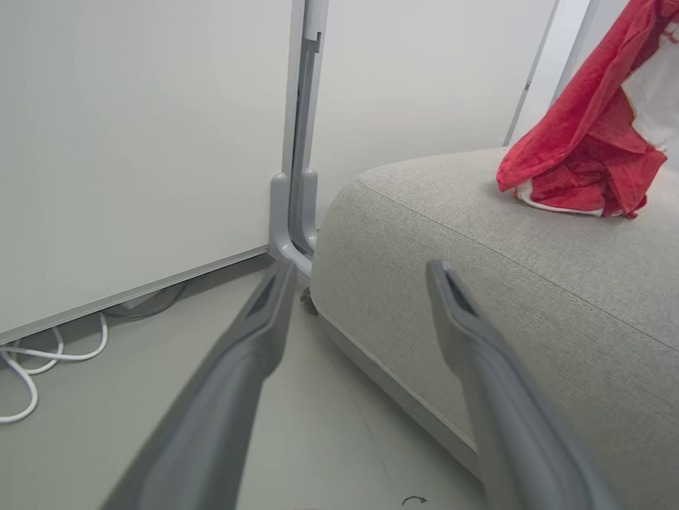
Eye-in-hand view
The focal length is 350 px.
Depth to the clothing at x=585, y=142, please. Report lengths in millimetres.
357 millimetres
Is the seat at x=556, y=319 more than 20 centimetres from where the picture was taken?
yes
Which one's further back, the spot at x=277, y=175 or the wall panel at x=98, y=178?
the spot at x=277, y=175
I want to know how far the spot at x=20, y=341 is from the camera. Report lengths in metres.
0.574 metres
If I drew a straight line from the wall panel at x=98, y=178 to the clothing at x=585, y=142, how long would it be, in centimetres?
62.1 centimetres
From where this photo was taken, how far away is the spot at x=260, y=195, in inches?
27.6 inches
